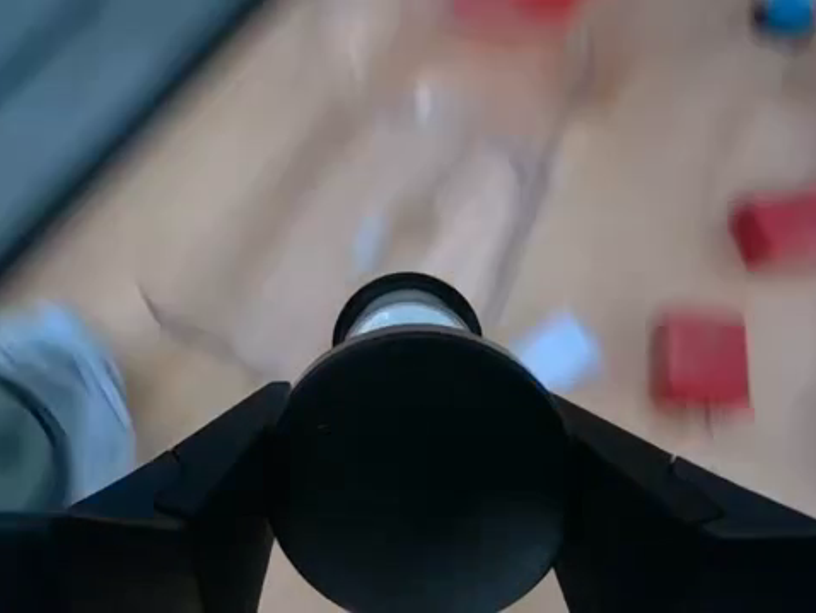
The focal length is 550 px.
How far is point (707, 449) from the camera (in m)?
0.324
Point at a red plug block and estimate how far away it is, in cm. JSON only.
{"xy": [794, 227], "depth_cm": 34.4}
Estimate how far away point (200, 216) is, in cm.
40.8
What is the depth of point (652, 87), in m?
0.423
